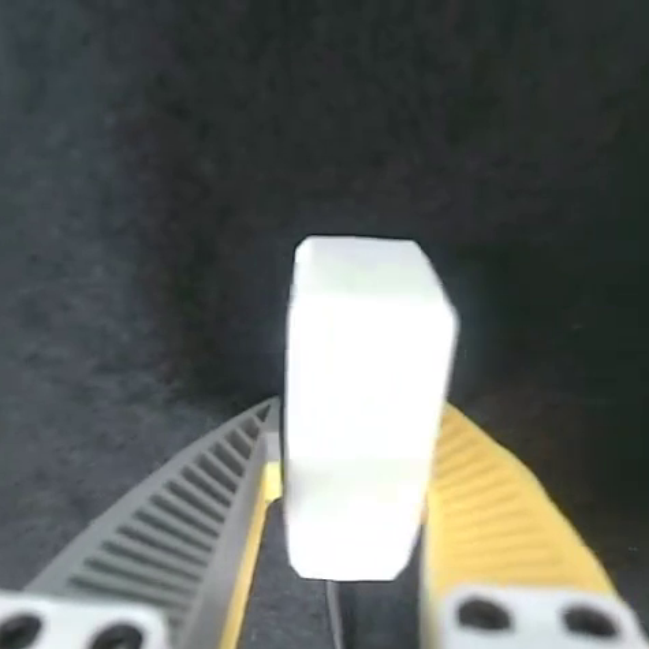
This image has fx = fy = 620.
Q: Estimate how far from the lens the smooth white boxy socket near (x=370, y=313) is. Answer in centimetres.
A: 7.8
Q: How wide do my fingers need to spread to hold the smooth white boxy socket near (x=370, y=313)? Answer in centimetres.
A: 2.2
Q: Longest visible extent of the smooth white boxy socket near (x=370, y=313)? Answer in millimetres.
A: 55
